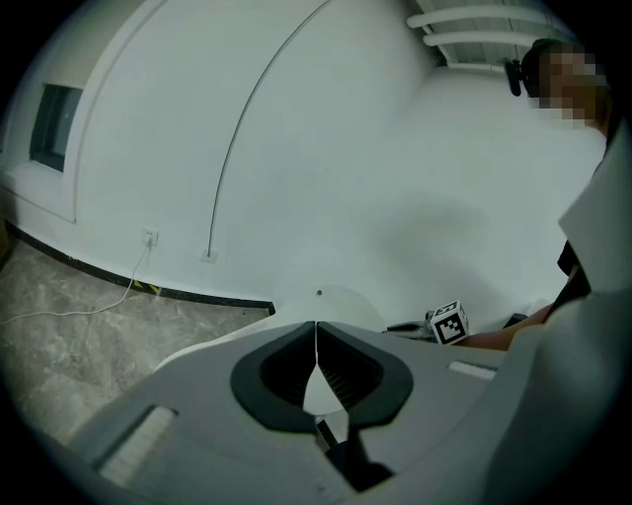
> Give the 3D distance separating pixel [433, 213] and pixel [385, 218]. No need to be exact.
My estimate is 22 cm.
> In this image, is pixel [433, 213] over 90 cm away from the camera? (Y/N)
N
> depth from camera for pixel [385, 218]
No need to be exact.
Somewhere near 69 cm.
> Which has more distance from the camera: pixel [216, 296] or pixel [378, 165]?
The more distant is pixel [216, 296].
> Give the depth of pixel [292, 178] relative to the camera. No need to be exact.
Roughly 76 cm.
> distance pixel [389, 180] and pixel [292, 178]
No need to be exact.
~52 cm
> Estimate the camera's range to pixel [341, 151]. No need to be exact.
Approximately 79 cm.
